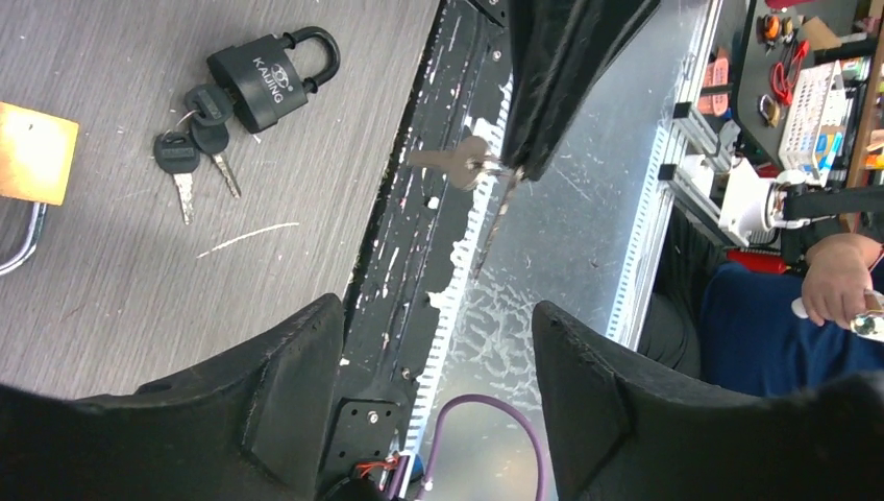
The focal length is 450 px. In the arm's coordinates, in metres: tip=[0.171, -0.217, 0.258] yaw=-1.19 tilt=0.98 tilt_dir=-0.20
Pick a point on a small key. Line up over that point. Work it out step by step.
Small key: at (210, 138)
Where the gripper would land: (231, 250)
Gap right in the picture ~ -0.014 m
Gap up in the picture ~ 0.080 m
Picture right, in the arm's axes = (cos(yaw), sin(yaw)) = (cos(-1.19), sin(-1.19)) = (0.372, -0.928)
Picture up, in the arm's axes = (-sin(yaw), cos(yaw)) = (0.928, 0.372)
Move = gap right * picture right + gap up * picture up = -0.014 * (0.372, -0.928) + 0.080 * (0.928, 0.372) = (0.069, 0.043) m
New position = tip + move = (0.171, -0.217) + (0.069, 0.043) = (0.240, -0.174) m
Length of the move = sqrt(0.069**2 + 0.043**2) = 0.081 m
Lined up before moving (within 0.02 m)? 0.081 >= 0.02, so no
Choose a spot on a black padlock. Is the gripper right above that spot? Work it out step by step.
Black padlock: at (252, 68)
Where the gripper would land: (231, 250)
Gap right in the picture ~ 0.010 m
Gap up in the picture ~ 0.127 m
Picture right, in the arm's axes = (cos(yaw), sin(yaw)) = (cos(-1.19), sin(-1.19)) = (0.372, -0.928)
Picture up, in the arm's axes = (-sin(yaw), cos(yaw)) = (0.928, 0.372)
Move = gap right * picture right + gap up * picture up = 0.010 * (0.372, -0.928) + 0.127 * (0.928, 0.372) = (0.122, 0.038) m
New position = tip + move = (0.171, -0.217) + (0.122, 0.038) = (0.293, -0.179) m
Length of the move = sqrt(0.122**2 + 0.038**2) = 0.128 m
Lined up (within 0.02 m)? 0.128 >= 0.02, so no
